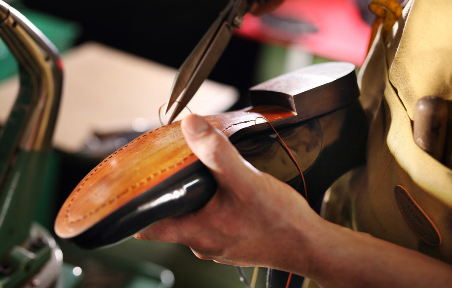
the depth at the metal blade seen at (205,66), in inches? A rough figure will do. about 17 in
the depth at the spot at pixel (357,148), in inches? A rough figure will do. about 17 in
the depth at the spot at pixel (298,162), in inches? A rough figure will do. about 16 in
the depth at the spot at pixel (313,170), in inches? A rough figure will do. about 16 in
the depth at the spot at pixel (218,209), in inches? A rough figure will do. about 14 in
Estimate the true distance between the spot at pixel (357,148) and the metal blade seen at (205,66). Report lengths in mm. about 125 mm
